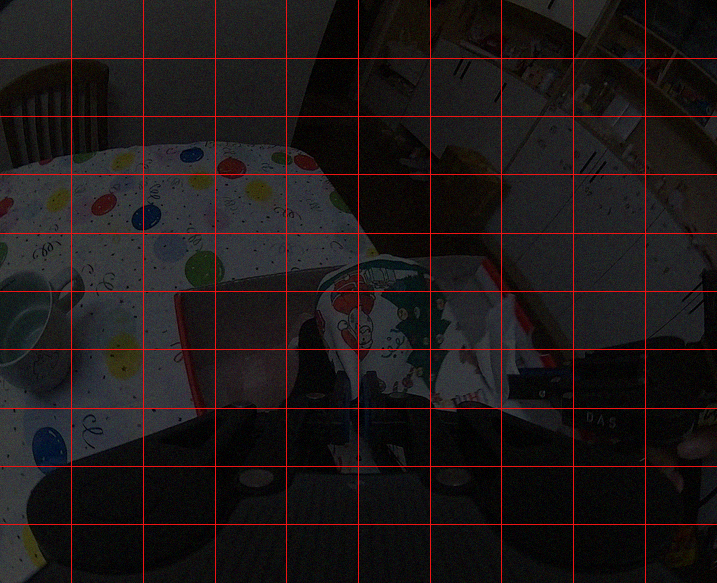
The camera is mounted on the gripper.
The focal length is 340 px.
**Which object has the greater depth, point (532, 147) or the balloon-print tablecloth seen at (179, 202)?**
point (532, 147)

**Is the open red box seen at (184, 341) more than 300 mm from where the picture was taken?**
no

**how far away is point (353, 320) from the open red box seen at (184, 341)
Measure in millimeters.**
97

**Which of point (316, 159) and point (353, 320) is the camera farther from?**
point (316, 159)

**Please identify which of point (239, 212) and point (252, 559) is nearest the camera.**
point (252, 559)

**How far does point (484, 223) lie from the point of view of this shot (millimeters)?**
1903

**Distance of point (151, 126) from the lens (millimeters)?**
914

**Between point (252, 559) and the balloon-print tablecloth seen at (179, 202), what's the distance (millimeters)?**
426

